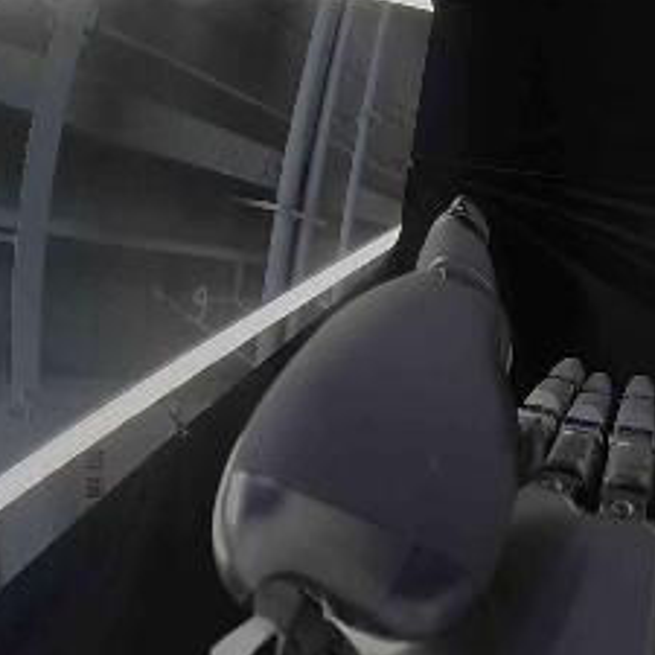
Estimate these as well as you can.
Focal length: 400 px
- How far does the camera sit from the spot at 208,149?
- 7.3 ft
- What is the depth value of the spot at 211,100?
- 7.2 ft
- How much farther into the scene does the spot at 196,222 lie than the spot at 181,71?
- 1.0 ft
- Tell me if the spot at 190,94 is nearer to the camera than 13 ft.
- yes
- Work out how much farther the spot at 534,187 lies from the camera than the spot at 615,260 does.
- 0.8 ft
